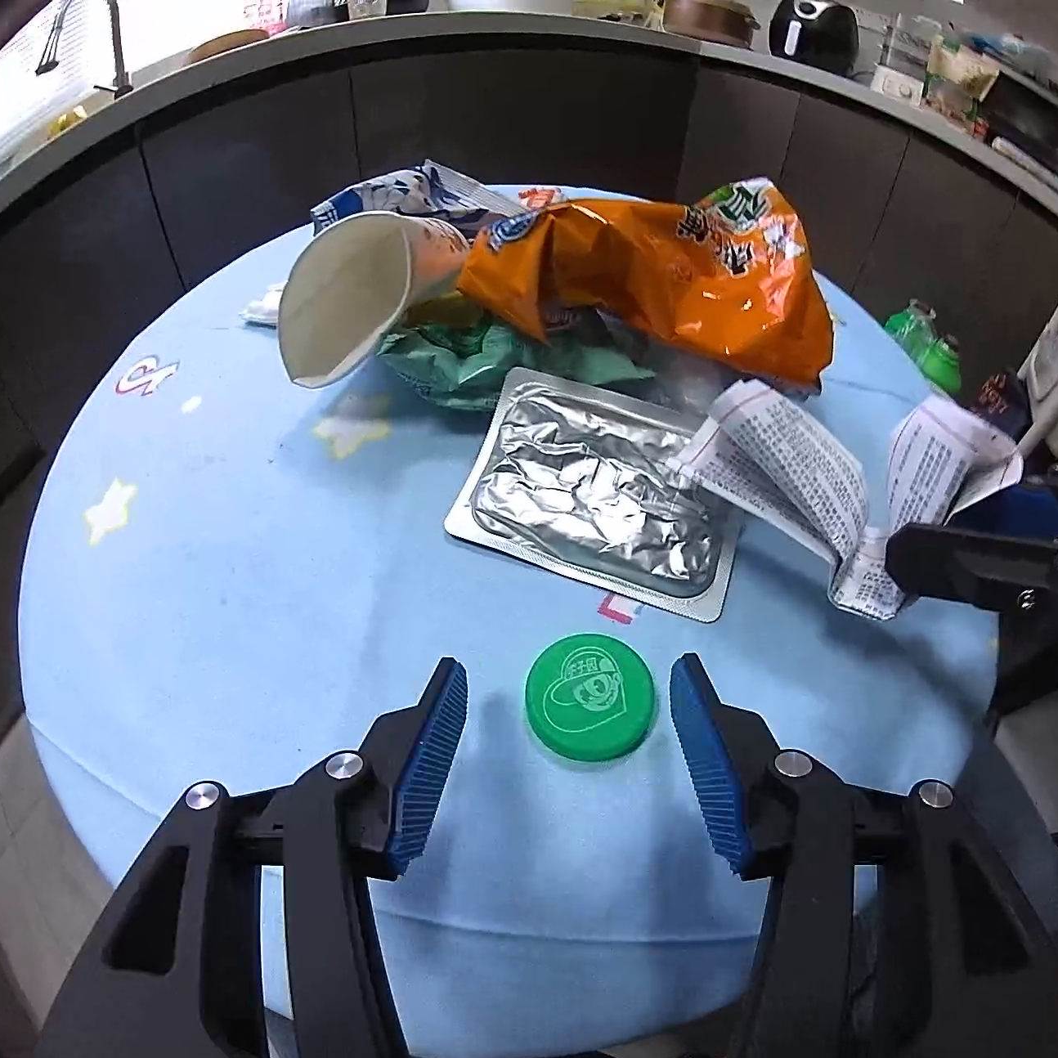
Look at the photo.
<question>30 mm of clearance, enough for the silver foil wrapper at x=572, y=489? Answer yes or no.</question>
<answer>No.</answer>
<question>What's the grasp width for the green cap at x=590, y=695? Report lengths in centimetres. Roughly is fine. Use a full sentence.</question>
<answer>The physical width of the green cap at x=590, y=695 comes out to 4 cm.</answer>
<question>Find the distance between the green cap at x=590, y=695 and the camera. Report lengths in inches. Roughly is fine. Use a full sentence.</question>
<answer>Seen from the camera, the green cap at x=590, y=695 lies at a depth of 5 in.</answer>
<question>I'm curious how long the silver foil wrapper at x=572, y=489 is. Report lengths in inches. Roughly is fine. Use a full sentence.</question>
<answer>The estimated length of the silver foil wrapper at x=572, y=489 is 4 in.</answer>
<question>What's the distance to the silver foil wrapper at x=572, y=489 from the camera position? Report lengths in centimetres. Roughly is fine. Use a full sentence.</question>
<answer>In this image, the depth of the silver foil wrapper at x=572, y=489 is roughly 17 cm.</answer>
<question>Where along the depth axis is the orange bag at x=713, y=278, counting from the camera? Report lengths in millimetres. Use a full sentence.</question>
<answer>The estimated depth of the orange bag at x=713, y=278 from the camera is 162 mm.</answer>
